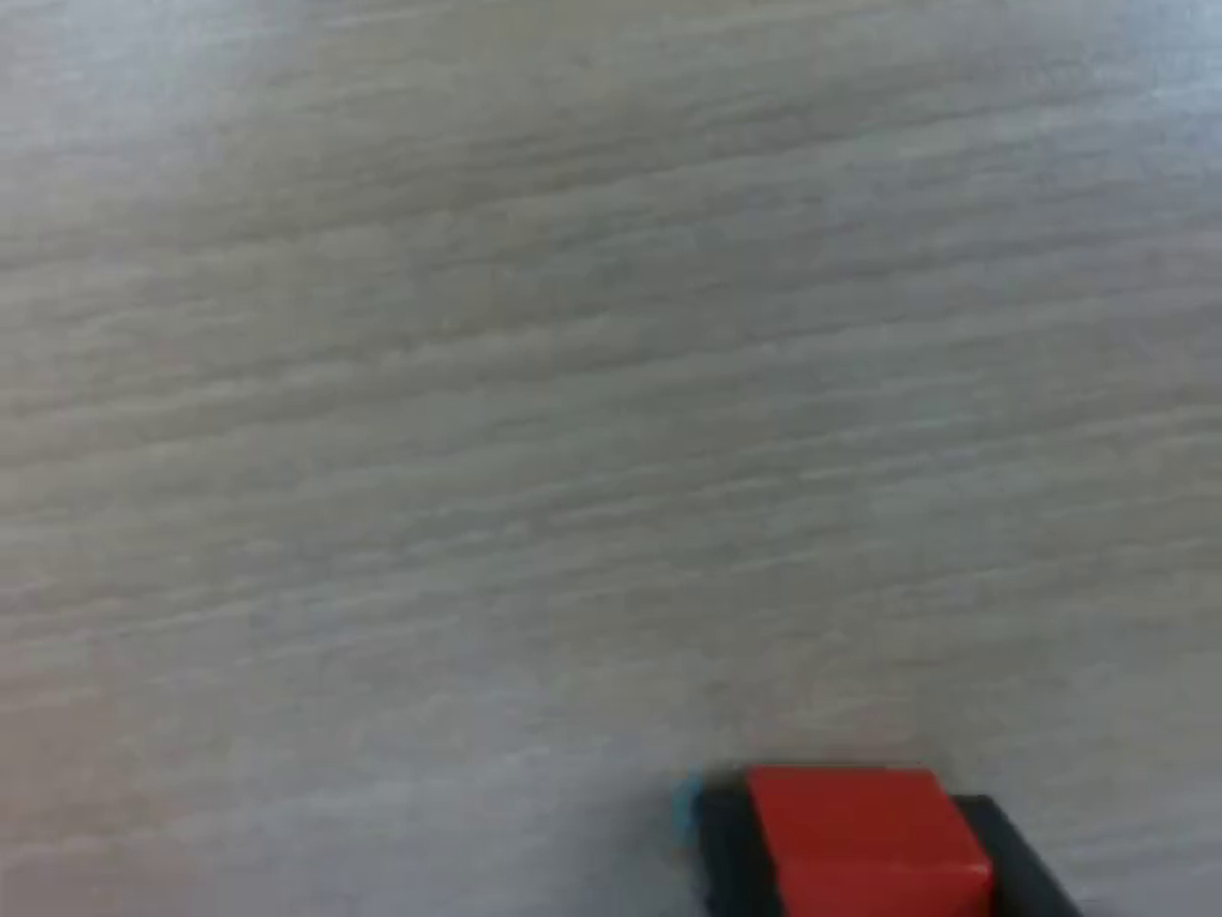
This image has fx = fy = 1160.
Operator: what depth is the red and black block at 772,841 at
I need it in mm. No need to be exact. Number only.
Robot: 141
